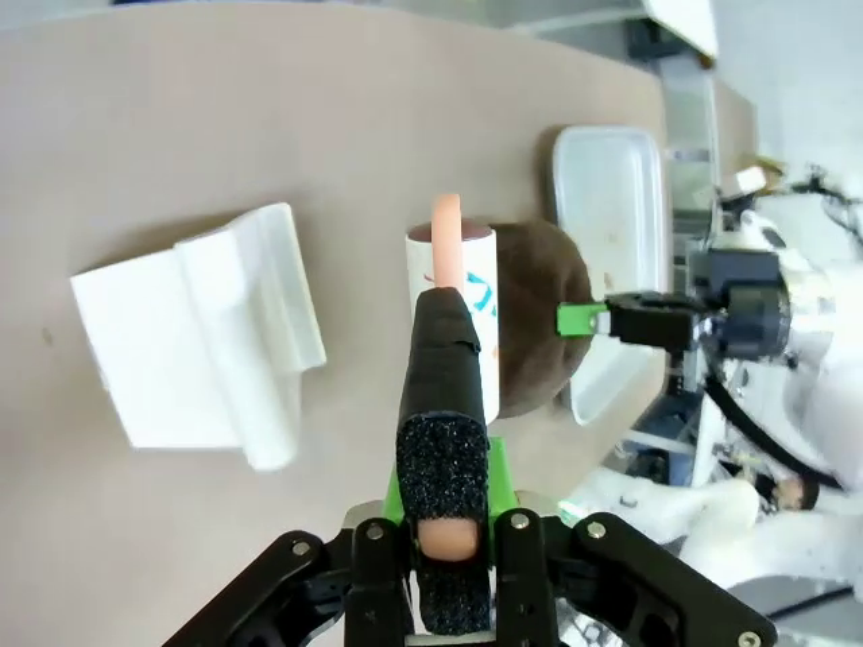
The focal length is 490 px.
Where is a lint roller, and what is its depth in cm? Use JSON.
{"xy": [455, 314], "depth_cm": 14.4}
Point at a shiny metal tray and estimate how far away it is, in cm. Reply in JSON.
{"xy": [614, 177], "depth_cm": 62.7}
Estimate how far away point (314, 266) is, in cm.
31.4
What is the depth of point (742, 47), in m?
2.535
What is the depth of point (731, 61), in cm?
264.3
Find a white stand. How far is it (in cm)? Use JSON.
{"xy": [204, 336], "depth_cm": 18.5}
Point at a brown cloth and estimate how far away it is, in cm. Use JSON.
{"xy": [540, 317], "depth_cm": 34.5}
